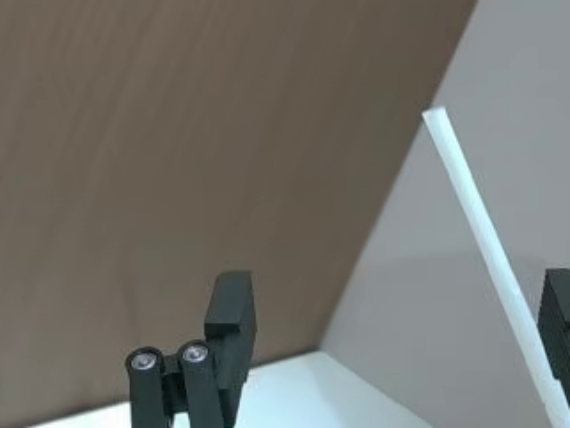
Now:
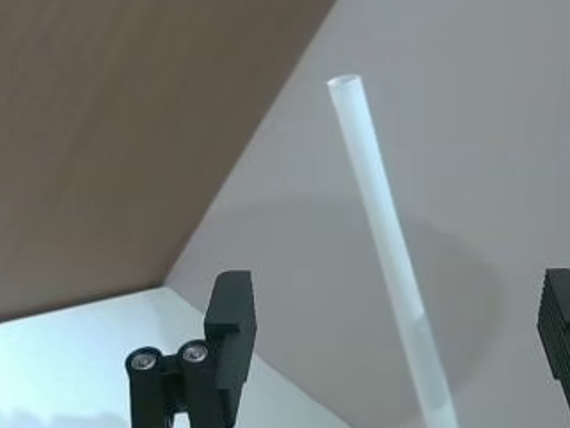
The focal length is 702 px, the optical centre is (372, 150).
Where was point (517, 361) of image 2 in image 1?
out of view
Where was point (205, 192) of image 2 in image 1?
[348, 258]
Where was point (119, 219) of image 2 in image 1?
[273, 287]
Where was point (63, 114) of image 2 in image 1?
[213, 198]
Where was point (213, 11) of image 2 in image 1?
[334, 93]
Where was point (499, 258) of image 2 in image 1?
out of view
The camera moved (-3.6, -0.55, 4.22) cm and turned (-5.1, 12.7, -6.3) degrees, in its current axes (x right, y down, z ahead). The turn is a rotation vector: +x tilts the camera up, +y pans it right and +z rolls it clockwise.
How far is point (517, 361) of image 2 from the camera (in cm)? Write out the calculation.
Match in image 1: out of view, so can't triangulate
Depth: about 70.3 cm
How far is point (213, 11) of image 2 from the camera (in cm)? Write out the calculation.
Match in image 1: (334, 93)
Lens distortion: small
With the camera's turn undone = (334, 93) rotated by (5.1, -12.7, 6.3) degrees = (183, 13)
Shift in x = 183 - 213 = -30 px
Pixels from centre = 183 - 372 = -189 px
Depth = (focal length * move right - pixels from centre * move ahead) / shift = (702 * (-3.6) - (-189) * 4.22) / (-30) = (-2527.2 - (-797.58)) / (-30) = -1729.62 / (-30) = 57.7 cm
